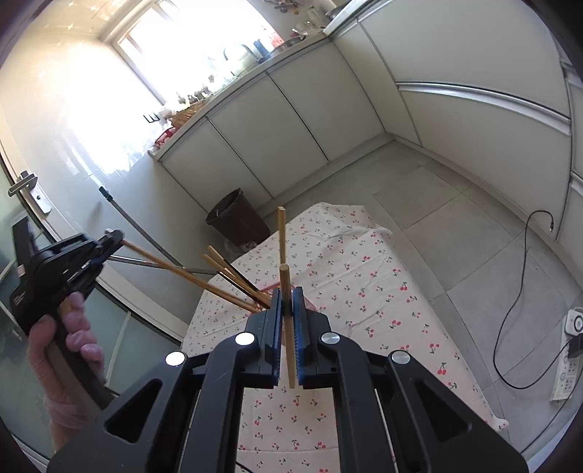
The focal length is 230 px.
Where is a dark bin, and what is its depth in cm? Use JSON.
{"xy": [233, 215], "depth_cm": 109.4}
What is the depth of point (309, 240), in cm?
55.6
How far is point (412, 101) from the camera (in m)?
0.649
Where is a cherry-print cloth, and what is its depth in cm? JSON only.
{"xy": [347, 266], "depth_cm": 43.4}
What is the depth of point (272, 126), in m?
1.100
